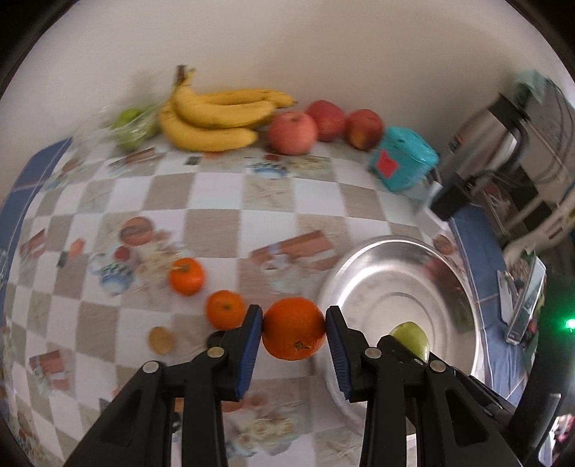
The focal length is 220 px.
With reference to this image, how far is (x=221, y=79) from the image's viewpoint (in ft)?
0.980

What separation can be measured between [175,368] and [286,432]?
0.156 m

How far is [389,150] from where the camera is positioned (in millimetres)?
287

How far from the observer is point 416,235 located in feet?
0.969

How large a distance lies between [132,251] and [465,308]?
42.5cm

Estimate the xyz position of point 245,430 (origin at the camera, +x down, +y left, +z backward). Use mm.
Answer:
(162, 42, -150)

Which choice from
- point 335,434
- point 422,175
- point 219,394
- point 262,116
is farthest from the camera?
point 422,175

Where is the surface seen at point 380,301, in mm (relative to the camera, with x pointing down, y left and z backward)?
(57, -102, -235)

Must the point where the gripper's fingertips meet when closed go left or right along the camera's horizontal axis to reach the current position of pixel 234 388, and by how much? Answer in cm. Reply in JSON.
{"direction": "left", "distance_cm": 1.9}

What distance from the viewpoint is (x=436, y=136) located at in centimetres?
41.3

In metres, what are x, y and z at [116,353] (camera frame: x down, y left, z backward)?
(0.103, 0.178, -0.155)

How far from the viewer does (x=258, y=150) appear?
0.312 m

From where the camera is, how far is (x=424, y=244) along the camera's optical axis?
0.243 meters

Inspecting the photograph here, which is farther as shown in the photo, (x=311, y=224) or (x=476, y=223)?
(x=476, y=223)

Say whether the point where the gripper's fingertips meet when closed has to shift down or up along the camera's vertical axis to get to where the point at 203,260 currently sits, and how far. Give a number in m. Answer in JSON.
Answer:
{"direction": "up", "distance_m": 0.027}

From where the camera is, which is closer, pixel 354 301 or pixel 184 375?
pixel 184 375

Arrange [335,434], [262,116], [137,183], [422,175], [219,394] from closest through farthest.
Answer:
[219,394]
[335,434]
[137,183]
[262,116]
[422,175]

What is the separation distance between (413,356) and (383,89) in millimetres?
462

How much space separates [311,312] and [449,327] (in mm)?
242

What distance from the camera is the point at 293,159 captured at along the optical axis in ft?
1.025

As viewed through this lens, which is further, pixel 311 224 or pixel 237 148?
pixel 237 148

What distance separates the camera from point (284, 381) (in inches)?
7.11

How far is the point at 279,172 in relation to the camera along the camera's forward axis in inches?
11.47

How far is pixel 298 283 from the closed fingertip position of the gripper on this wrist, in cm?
9.7

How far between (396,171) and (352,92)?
0.658 ft

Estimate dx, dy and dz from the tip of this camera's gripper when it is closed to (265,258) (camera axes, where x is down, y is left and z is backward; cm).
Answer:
(-2.9, 2.7, -10.2)

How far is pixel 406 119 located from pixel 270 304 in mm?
484
